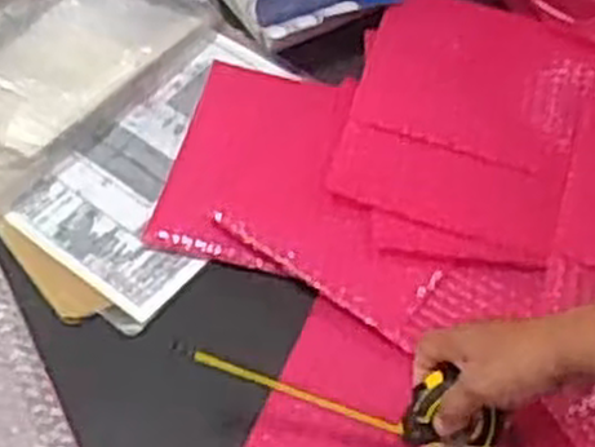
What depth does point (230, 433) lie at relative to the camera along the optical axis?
73.8 centimetres

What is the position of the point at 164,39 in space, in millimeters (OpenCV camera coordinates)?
(-126, -174, 966)

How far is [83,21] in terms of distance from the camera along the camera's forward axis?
0.950 meters

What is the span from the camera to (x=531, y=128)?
884 millimetres

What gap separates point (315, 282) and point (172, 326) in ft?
0.374

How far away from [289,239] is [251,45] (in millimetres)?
259

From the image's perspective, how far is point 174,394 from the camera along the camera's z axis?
0.764 meters

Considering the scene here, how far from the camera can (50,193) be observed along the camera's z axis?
0.878 meters

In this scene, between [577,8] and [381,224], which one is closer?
[381,224]

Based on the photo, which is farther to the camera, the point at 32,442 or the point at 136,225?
the point at 136,225

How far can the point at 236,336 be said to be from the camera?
789 mm

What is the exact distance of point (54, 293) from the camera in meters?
0.819

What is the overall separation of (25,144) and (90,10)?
0.162 m

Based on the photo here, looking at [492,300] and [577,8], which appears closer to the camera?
[492,300]

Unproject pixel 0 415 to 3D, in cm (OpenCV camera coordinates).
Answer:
(-21.1, 13.6, 74.4)

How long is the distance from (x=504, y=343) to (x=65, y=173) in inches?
16.76

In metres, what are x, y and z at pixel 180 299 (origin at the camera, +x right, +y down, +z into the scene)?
(-0.091, 0.058, 0.808)

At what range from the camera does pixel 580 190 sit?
0.851 m

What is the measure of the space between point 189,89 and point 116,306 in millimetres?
232

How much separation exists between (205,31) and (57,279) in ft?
0.954

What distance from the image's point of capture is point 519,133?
88.0 cm
